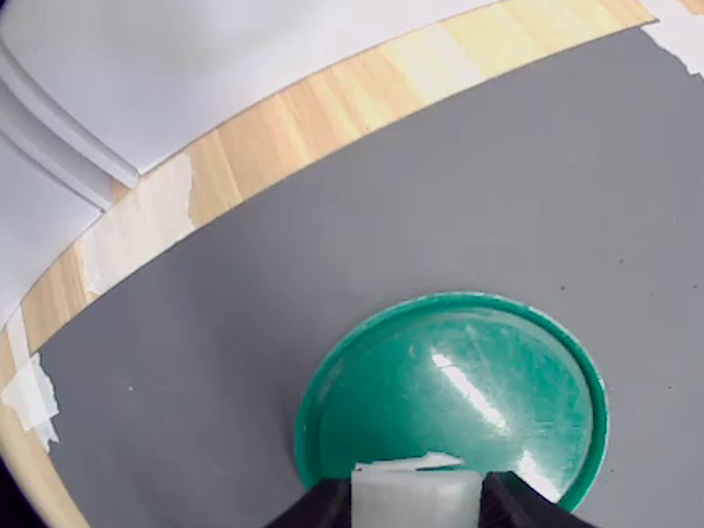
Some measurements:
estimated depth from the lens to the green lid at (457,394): 12.1cm
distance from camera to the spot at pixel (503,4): 15.2cm
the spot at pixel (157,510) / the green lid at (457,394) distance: 12.2cm
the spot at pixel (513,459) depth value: 11.4cm
